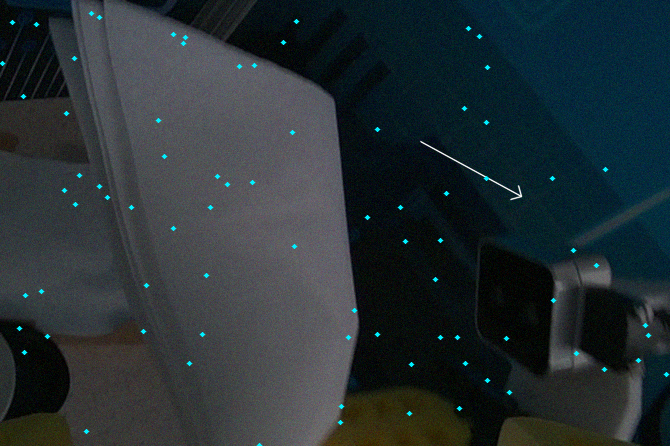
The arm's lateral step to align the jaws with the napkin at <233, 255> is 1.3 centimetres to the left.
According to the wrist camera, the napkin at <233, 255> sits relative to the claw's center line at 0.7 centimetres up.
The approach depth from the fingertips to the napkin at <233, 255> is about 5.3 centimetres.
